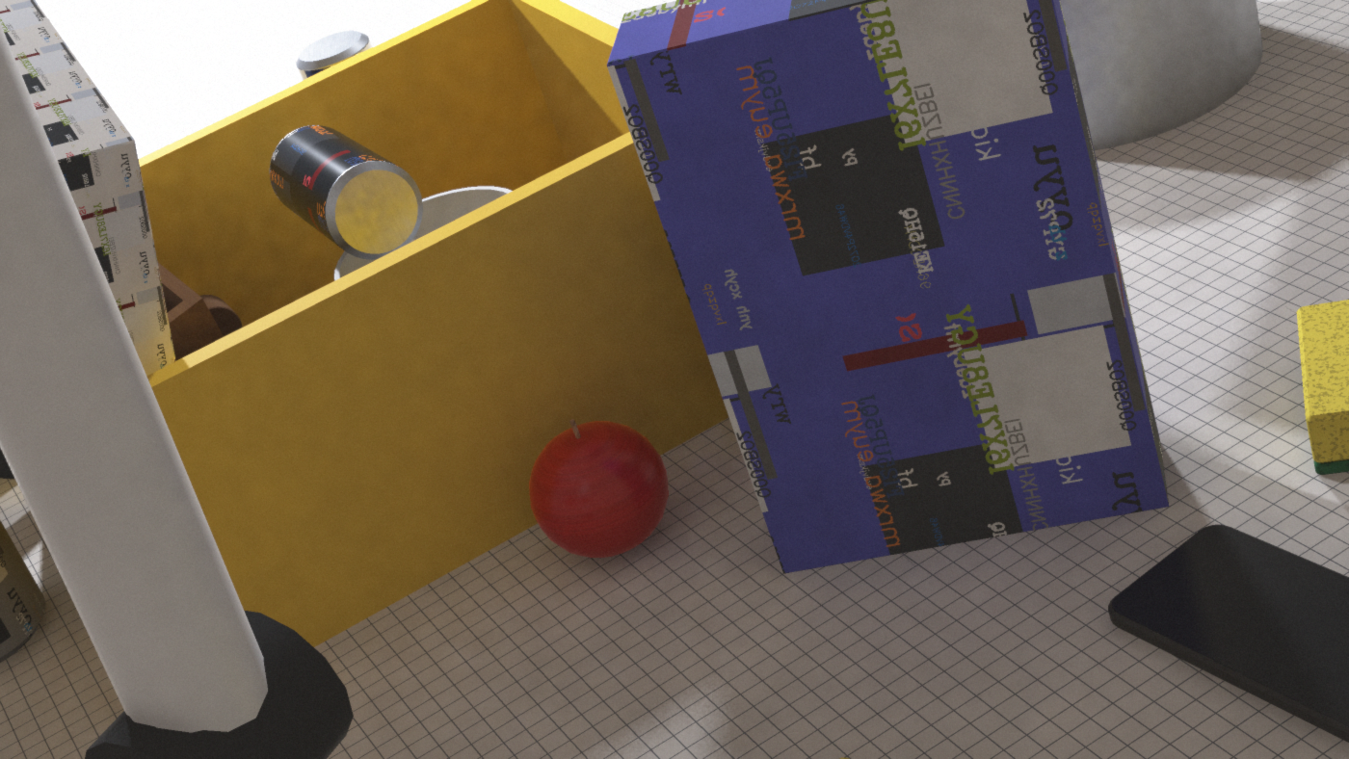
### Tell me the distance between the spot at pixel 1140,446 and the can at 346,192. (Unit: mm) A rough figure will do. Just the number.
431

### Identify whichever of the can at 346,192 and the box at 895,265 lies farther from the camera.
can

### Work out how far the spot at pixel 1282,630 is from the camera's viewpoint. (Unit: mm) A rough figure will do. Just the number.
877

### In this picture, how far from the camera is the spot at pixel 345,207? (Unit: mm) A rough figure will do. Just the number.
1123

